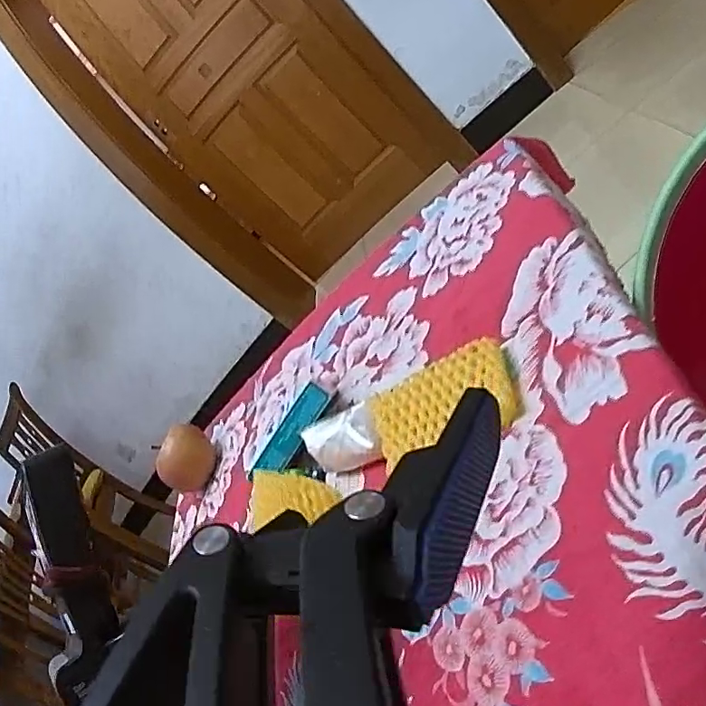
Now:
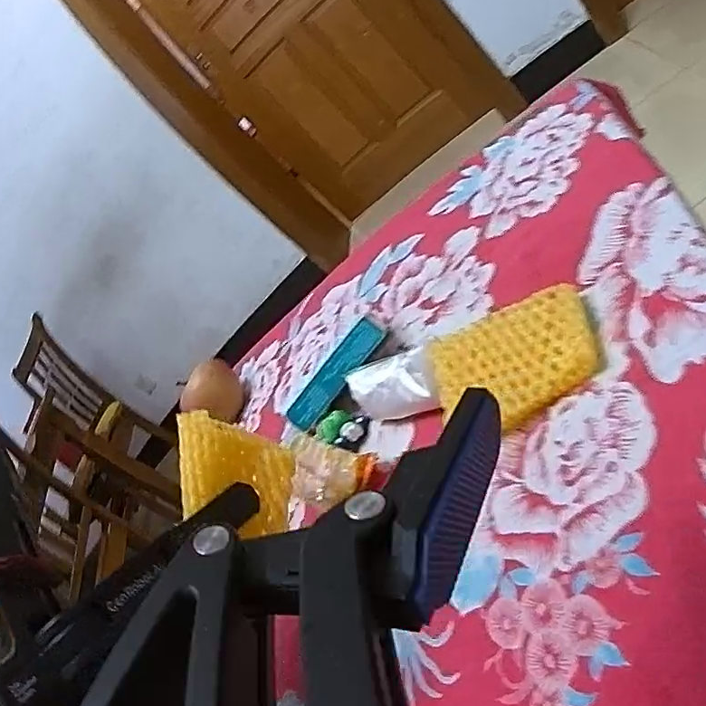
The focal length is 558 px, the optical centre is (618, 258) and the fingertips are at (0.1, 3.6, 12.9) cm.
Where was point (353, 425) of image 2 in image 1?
[310, 479]
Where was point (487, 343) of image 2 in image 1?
[419, 396]
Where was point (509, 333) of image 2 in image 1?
[437, 386]
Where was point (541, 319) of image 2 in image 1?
[466, 372]
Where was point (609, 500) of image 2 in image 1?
[529, 533]
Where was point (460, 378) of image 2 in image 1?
[396, 429]
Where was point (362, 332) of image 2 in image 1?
[310, 396]
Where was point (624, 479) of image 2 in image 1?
[541, 513]
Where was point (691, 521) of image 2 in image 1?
[599, 548]
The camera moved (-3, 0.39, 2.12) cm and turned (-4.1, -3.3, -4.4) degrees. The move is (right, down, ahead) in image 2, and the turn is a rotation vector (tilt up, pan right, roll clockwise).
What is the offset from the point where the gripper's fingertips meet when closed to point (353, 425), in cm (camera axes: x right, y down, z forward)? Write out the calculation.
In image 1: (310, 479)
Lens distortion: too large to triangulate
Depth by eye ≈ 30.1 cm
Right of the camera ≈ -16.2 cm
Down from the camera ≈ 10.2 cm
Offset = (right, down, depth) - fingertips = (-16.2, 10.2, 30.1) - (0.1, 3.6, 12.9) = (-16.3, 6.6, 17.2) cm
Between the fingers? no
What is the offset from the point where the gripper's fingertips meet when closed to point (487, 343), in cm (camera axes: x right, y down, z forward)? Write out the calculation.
In image 1: (419, 396)
Lens distortion: too large to triangulate
Depth by eye ≈ 26.4 cm
Right of the camera ≈ -6.4 cm
Down from the camera ≈ 4.1 cm
Offset = (right, down, depth) - fingertips = (-6.4, 4.1, 26.4) - (0.1, 3.6, 12.9) = (-6.5, 0.5, 13.5) cm
Between the fingers? no
